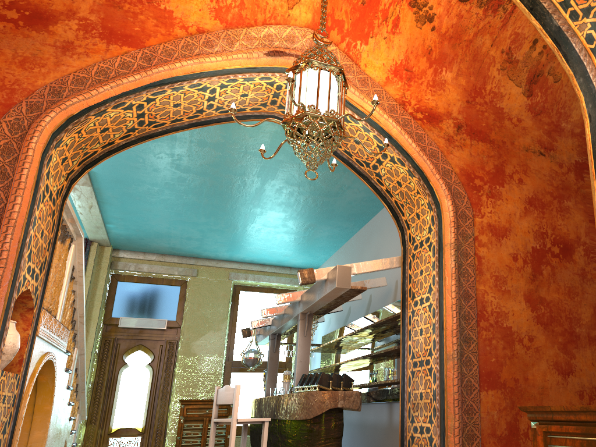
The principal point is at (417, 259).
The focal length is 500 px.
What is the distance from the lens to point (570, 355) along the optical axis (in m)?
5.60

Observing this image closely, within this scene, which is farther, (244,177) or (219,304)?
(219,304)

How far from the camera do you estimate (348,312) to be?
32.1 ft

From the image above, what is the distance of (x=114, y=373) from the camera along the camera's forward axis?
34.2 feet

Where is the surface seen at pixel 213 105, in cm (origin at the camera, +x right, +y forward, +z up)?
(-219, 526, 163)

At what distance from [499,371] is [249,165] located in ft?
15.2

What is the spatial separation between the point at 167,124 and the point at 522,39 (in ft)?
13.2

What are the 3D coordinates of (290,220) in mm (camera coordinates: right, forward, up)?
(-2399, 9285, 725)

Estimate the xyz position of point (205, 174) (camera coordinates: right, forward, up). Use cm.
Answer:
(-320, 745, 126)

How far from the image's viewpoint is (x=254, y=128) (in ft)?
20.5

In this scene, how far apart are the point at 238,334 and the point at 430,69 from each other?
27.4 ft

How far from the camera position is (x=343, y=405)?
18.4 feet

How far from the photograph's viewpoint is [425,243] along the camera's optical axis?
5.69 m

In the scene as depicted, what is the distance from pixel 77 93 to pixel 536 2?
3.62 metres

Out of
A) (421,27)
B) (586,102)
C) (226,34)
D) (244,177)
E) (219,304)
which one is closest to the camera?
(586,102)

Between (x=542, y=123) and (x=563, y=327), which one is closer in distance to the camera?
(x=563, y=327)

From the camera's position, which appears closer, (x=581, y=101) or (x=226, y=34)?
(x=581, y=101)

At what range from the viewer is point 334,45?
5.06 meters

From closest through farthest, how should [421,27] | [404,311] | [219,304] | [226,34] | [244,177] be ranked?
[226,34] < [421,27] < [404,311] < [244,177] < [219,304]

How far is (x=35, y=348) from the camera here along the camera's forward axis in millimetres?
4517

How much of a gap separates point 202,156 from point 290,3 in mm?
2913

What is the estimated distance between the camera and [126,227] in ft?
31.2

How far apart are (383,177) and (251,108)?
1.69 m
